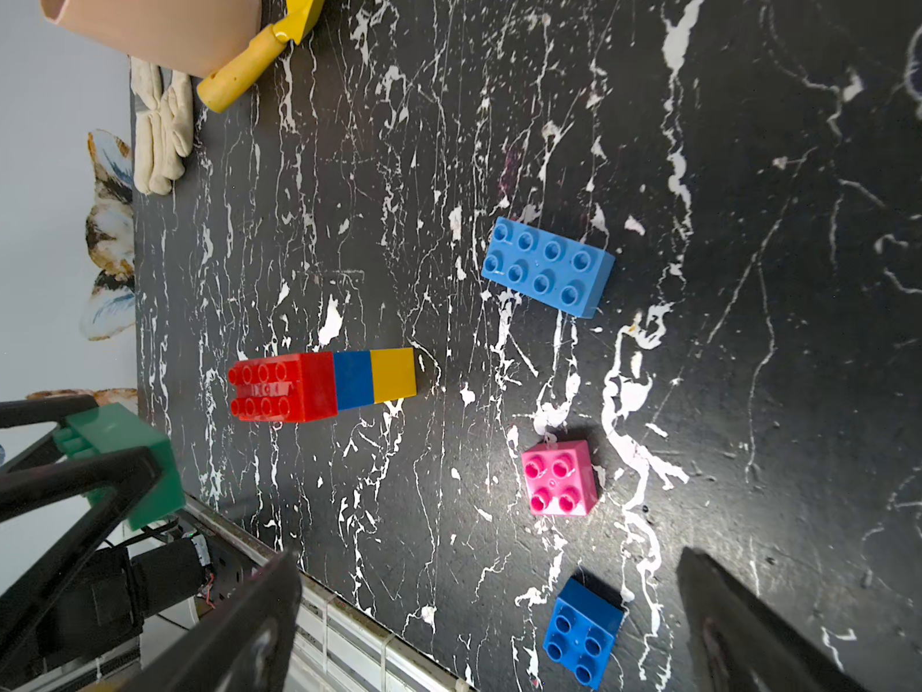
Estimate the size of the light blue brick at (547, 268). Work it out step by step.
True size ≈ 6.6 cm
Edges: (489, 247), (603, 288)
Size in pixels = √((603 - 489)² + (288 - 247)²) = 121 px
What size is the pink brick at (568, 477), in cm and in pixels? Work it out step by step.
True size ≈ 3.5 cm
Edges: (526, 484), (593, 474)
Size in pixels = √((593 - 526)² + (484 - 474)²) = 68 px
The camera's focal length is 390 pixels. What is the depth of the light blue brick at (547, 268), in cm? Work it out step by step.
Distance = focal length × true size / size in pixels = 390 × 6.6 / 121 = 21.3 cm
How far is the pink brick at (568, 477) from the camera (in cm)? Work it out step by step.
Distance = focal length × true size / size in pixels = 390 × 3.5 / 68 = 20.1 cm
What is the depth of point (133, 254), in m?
0.620
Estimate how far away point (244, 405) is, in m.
0.207
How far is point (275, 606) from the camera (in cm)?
8.4
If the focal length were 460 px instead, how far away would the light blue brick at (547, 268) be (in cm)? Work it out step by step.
Distance = focal length × true size / size in pixels = 460 × 6.6 / 121 = 25.1 cm
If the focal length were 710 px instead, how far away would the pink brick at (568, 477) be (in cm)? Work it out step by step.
Distance = focal length × true size / size in pixels = 710 × 3.5 / 68 = 36.5 cm
